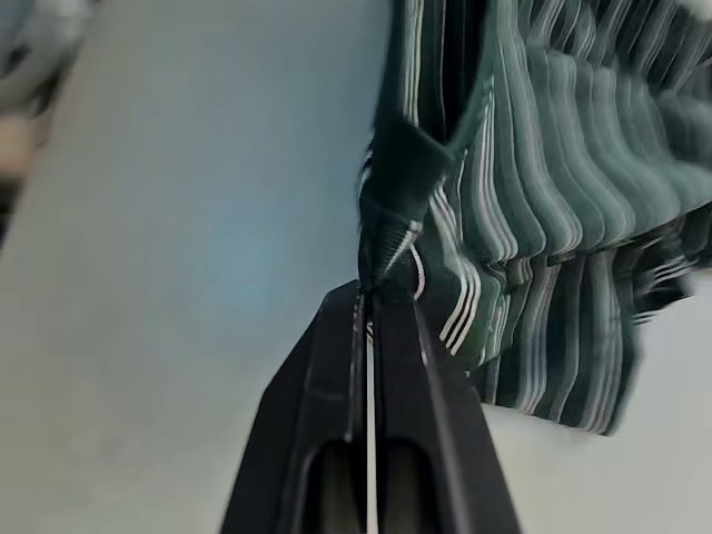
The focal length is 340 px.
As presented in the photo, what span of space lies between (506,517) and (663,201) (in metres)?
0.228

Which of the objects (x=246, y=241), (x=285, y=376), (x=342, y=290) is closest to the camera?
(x=285, y=376)

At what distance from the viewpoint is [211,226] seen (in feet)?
0.570

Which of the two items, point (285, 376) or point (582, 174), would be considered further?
point (582, 174)

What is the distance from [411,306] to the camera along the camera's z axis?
7.9 centimetres

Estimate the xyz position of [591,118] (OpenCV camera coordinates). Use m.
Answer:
(0.143, -0.100, 0.209)

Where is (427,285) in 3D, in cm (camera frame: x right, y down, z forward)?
(2.2, 0.1, 11.1)

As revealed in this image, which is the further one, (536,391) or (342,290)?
(536,391)

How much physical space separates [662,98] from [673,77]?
18 mm

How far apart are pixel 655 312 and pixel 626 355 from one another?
1.63 inches

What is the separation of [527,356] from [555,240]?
63 mm

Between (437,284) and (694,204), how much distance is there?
0.645ft

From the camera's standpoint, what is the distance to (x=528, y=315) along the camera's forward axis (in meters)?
0.186

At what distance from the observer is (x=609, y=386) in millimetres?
186

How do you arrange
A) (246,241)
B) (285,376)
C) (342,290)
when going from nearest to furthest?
(285,376), (342,290), (246,241)

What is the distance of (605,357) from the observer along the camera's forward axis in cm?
18.7

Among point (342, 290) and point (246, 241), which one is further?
point (246, 241)

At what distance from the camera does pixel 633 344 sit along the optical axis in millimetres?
192

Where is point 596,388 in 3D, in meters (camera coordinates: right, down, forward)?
(0.129, 0.059, 0.184)

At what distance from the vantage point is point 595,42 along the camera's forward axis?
0.721 feet

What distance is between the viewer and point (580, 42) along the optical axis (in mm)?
216

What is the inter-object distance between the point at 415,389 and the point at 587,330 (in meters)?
0.174

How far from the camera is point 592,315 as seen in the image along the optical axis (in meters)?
0.188
